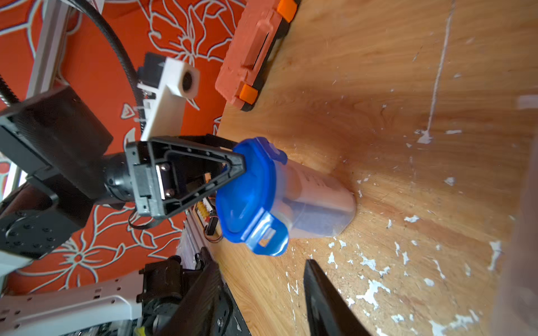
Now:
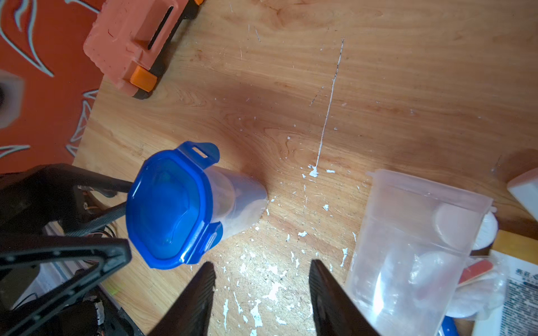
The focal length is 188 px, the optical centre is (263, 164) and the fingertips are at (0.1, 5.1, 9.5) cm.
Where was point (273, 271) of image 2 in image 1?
[369, 265]
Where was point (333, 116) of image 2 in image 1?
[452, 60]
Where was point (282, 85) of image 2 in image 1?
[373, 54]
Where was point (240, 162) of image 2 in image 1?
[326, 145]
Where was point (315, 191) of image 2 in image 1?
[428, 161]
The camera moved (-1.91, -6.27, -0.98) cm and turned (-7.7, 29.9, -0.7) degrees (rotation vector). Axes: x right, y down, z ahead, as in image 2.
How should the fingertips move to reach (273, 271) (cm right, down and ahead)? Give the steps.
In image 1: (369, 265)
Lens distortion: small
Corrected for the turn = (369, 265) rotated by (7.7, -29.9, 0.7) degrees = (258, 225)
Disparity in y = 225 - 271 = -46 px
Pixels from centre = 225 - 164 = 61 px
Depth = (focal length * move down - pixels from centre * move ahead) / disparity = (188 * (-6.27) - 61 * (-0.98)) / (-46) = (-1178.76 - (-59.78)) / (-46) = -1118.98 / (-46) = 24.3 cm
Right of the camera: about 1.3 cm
Down from the camera: about 12.9 cm
Offset = (right, down, depth) - fingertips = (1.3, 12.9, 24.3) - (0.1, 5.1, 9.5) = (1.2, 7.8, 14.8) cm
If I closed now, would that point be between the fingertips? no
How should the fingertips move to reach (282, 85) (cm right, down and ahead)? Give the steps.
In image 1: (373, 54)
Lens distortion: small
Corrected for the turn = (373, 54) rotated by (7.7, -29.9, 0.7) degrees = (270, 38)
Disparity in y = 38 - 85 = -47 px
Pixels from centre = 38 - 164 = -126 px
Depth = (focal length * move down - pixels from centre * move ahead) / disparity = (188 * (-6.27) - (-126) * (-0.98)) / (-47) = (-1178.76 - 123.48) / (-47) = -1302.24 / (-47) = 27.7 cm
Right of the camera: about 2.8 cm
Down from the camera: about -10.7 cm
Offset = (right, down, depth) - fingertips = (2.8, -10.7, 27.7) - (0.1, 5.1, 9.5) = (2.7, -15.8, 18.2) cm
If I closed now, would that point be between the fingertips? no
